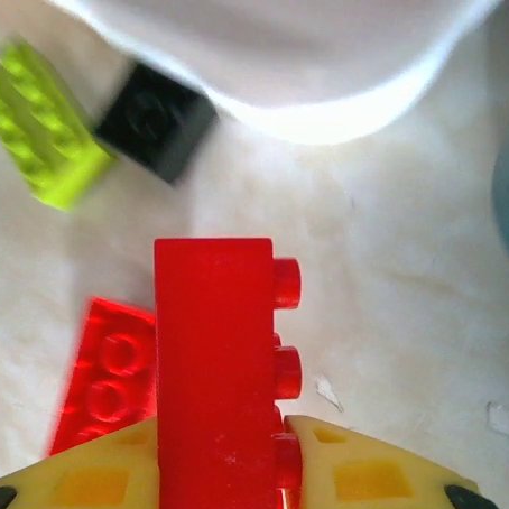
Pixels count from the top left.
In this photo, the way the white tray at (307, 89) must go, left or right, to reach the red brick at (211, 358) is left.
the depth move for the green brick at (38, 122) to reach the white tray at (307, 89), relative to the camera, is closer
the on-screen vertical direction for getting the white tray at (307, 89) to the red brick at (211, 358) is down
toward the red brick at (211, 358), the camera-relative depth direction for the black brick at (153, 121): closer
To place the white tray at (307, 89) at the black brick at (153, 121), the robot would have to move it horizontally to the left in the image.
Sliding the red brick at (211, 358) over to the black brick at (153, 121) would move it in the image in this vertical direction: up.
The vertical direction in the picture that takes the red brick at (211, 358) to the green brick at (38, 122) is up.
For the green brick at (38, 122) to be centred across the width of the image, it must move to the right.
